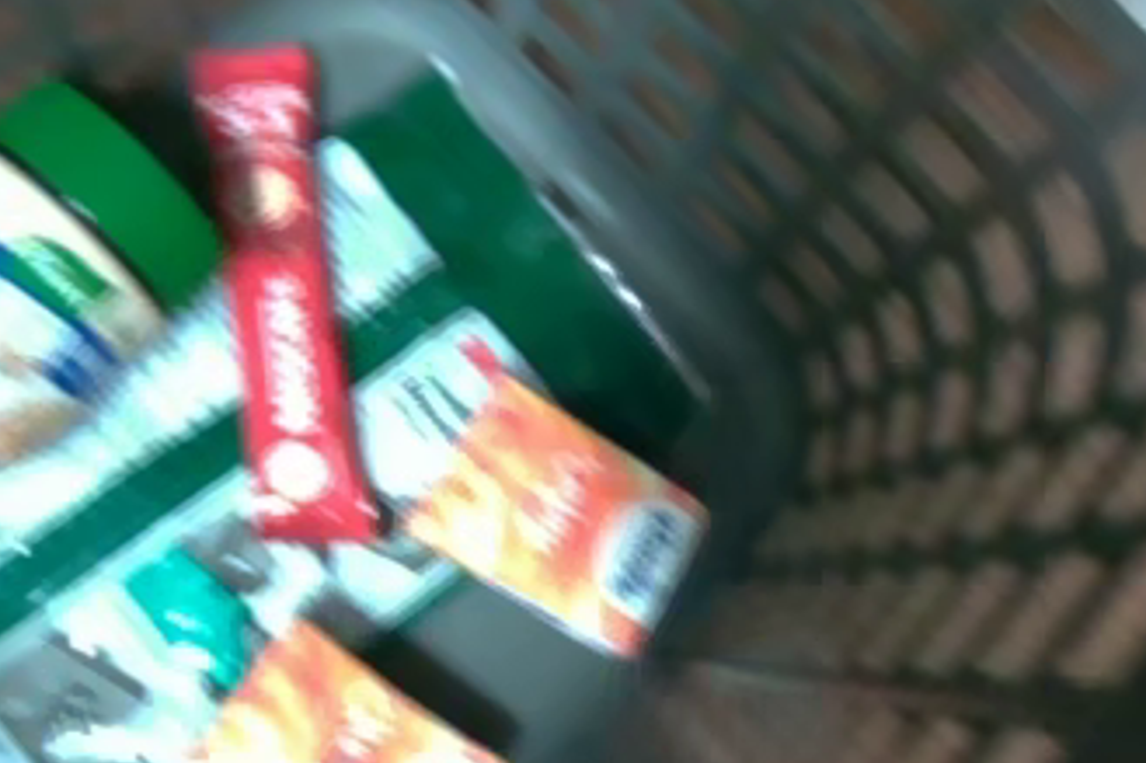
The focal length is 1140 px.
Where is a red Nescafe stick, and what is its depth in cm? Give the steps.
Location: (256, 85)
Endpoints: (232, 305), (332, 291)
Size in pixels = sqrt((332 - 232)^2 + (305 - 291)^2) = 101 px
Physical size: about 2.9 cm
Distance = focal length * physical size / size in pixels = 1140 * 2.9 / 101 = 32.7 cm
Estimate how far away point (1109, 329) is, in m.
0.240
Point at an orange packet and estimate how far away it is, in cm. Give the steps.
Location: (555, 520)
Endpoints: (457, 454), (673, 589)
Size in pixels = sqrt((673 - 457)^2 + (589 - 454)^2) = 255 px
Physical size: about 7.5 cm
Distance = focal length * physical size / size in pixels = 1140 * 7.5 / 255 = 33.5 cm
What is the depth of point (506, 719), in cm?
34.4
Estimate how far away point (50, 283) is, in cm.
27.3
